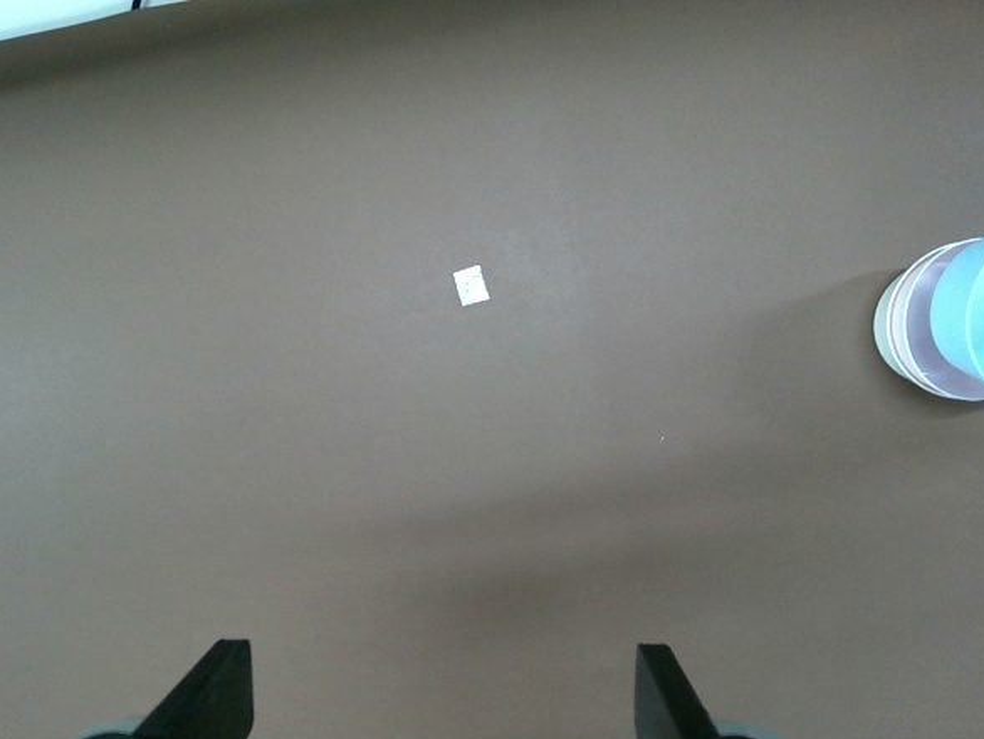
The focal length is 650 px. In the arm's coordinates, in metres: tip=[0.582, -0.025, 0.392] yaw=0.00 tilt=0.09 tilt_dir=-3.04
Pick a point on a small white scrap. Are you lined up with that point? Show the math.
Small white scrap: at (472, 289)
Spot straight below the gripper: (516, 436)
Gap right in the picture ≈ -0.036 m
Gap up in the picture ≈ 0.126 m
Picture right, in the arm's axes = (cos(yaw), sin(yaw)) = (cos(0.00), sin(0.00)) = (1.000, 0.000)
Picture up, in the arm's axes = (-sin(yaw), cos(yaw)) = (0.000, 1.000)
Move = gap right * picture right + gap up * picture up = -0.036 * (1.000, 0.000) + 0.126 * (0.000, 1.000) = (-0.036, 0.126) m
New position = tip + move = (0.582, -0.025) + (-0.036, 0.126) = (0.546, 0.101) m
Length of the move = sqrt((-0.036)^2 + 0.126^2) = 0.131 m
Lined up (within 0.02 m)? 0.131 >= 0.02, so no
